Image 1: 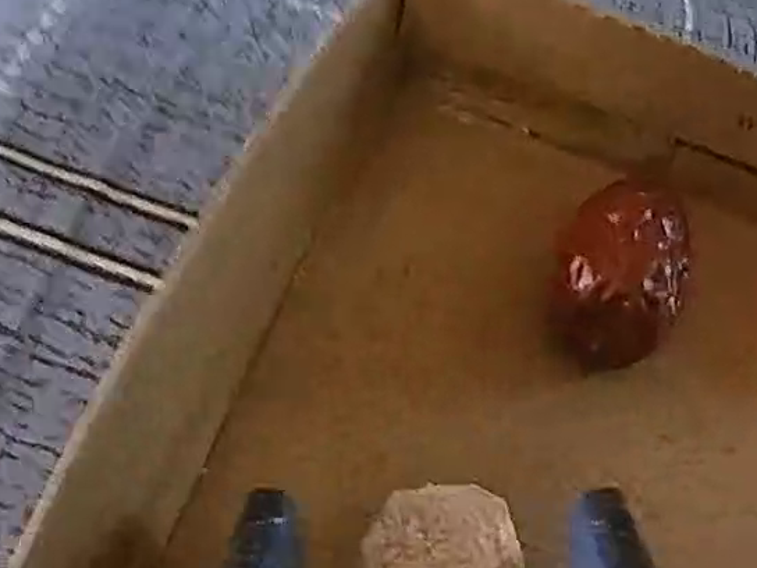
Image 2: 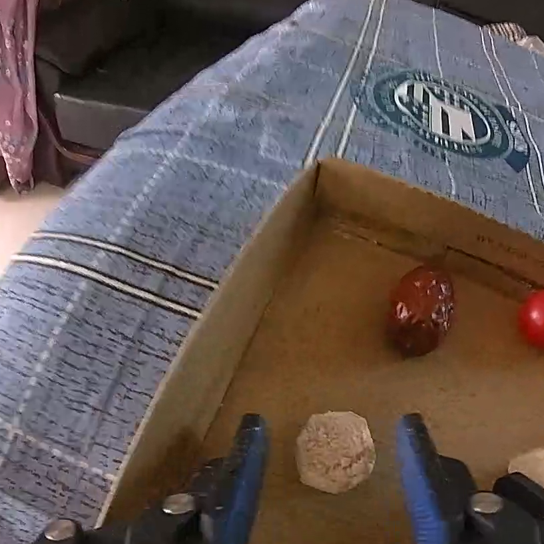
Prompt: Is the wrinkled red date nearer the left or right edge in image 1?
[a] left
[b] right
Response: b

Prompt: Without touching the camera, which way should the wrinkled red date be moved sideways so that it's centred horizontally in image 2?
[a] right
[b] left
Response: b

